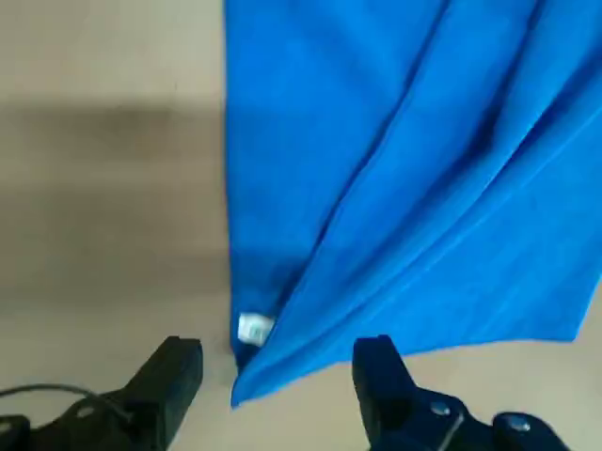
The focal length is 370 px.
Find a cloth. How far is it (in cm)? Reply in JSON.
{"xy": [415, 141], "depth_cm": 24.8}
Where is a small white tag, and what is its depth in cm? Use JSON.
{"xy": [256, 326], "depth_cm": 27.5}
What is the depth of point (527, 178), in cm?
27.8
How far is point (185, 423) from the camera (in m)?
0.303
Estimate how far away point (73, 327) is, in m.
0.243
